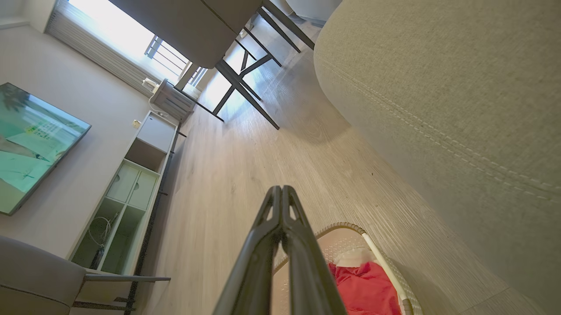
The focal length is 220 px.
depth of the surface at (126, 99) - 303.2 cm
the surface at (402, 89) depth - 23.9 cm
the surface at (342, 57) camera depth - 34.4 cm
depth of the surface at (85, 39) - 288.3 cm
